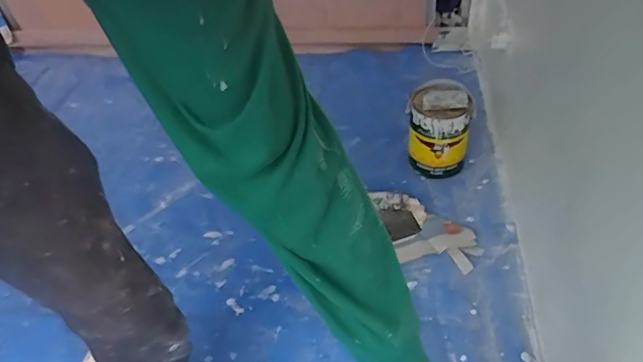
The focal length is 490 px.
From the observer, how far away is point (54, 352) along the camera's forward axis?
1.05 m

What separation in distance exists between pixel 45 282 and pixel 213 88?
33.4cm

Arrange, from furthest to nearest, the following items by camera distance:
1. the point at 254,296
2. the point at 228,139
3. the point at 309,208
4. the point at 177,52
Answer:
the point at 254,296, the point at 309,208, the point at 228,139, the point at 177,52

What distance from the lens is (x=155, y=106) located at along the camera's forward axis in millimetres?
337

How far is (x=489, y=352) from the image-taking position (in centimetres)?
92.9

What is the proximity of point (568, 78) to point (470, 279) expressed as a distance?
0.50 metres

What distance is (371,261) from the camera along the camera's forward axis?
0.41 m

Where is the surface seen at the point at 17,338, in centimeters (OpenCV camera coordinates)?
(-65.9, 34.7, 110.6)

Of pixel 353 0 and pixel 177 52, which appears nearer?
pixel 177 52

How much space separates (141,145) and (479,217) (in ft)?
3.33

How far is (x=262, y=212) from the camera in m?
0.36

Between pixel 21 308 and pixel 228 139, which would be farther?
pixel 21 308

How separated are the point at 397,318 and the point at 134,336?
32.5cm

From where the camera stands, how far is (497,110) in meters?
1.54

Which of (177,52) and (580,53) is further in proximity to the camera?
(580,53)

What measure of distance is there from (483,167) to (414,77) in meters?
0.58

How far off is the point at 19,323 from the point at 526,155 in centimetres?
142.0

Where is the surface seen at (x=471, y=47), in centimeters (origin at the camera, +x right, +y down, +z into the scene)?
(52.3, -45.7, 170.1)

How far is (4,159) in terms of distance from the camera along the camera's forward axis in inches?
18.71

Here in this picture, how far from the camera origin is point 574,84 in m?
1.07

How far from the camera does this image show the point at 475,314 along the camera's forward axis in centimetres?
99.7

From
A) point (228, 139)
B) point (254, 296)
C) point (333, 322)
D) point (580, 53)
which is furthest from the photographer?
point (254, 296)

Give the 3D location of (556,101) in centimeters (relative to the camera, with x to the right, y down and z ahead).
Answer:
(61.1, -20.4, 124.0)
